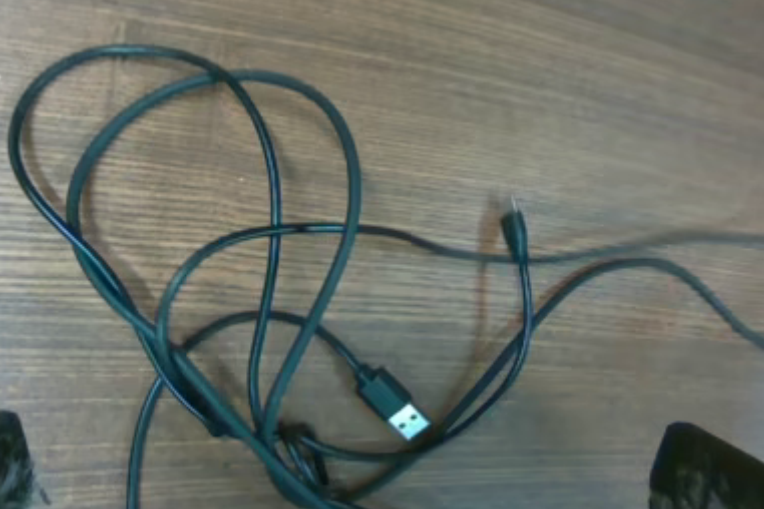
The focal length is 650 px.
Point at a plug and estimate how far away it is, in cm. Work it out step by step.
Location: (379, 389)
Endpoints: (361, 371), (422, 432)
Apparent span = sqrt((422 - 361)**2 + (432 - 371)**2) = 86 px
Actual span ~ 3.5 cm
Distance from the camera = focal length * actual span / apparent span = 650 * 3.5 / 86 = 26.5 cm
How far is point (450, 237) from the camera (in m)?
0.278
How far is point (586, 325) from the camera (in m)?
0.302
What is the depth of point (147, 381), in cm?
22.5
